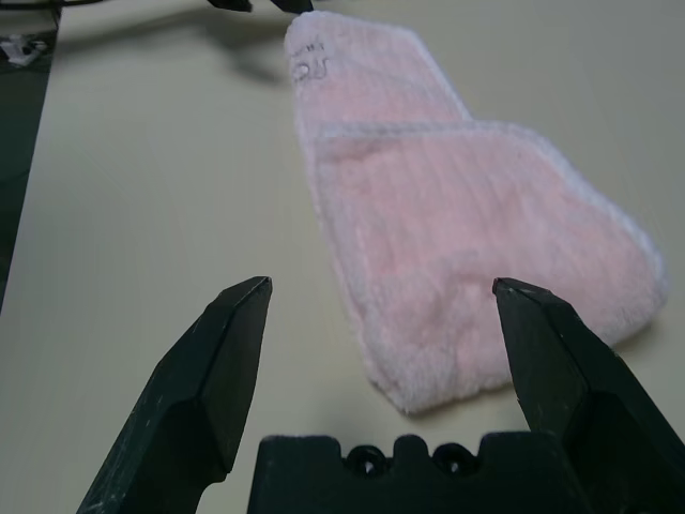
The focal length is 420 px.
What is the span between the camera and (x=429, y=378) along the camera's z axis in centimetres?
17.4

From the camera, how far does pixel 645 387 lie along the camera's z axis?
0.583 ft

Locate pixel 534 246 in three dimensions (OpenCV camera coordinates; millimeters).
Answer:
(91, -5, 196)

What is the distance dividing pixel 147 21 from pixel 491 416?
0.489m

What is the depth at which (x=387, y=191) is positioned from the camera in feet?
0.729

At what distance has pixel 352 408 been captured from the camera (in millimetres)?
174

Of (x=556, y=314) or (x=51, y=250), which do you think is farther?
(x=51, y=250)

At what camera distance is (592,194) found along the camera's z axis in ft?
0.687

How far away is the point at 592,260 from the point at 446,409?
0.304ft

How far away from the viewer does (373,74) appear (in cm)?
32.1

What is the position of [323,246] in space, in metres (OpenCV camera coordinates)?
(-0.008, -0.006, 0.230)

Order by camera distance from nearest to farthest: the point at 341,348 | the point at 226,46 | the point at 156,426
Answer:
the point at 156,426
the point at 341,348
the point at 226,46

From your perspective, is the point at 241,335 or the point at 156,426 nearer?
the point at 156,426

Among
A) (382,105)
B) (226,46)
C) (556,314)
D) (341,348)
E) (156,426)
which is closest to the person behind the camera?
(156,426)

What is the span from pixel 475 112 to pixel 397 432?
24.0 centimetres

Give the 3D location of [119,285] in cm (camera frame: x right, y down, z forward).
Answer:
(-11.4, 1.4, 21.7)

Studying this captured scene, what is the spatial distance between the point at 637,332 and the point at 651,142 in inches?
6.49

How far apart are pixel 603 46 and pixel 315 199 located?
32.8 cm

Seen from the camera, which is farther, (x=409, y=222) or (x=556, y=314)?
(x=409, y=222)

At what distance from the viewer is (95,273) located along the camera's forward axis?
222mm

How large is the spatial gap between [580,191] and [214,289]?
19.2 centimetres

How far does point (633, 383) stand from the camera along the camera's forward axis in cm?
7.6

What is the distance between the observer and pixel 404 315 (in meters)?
0.178
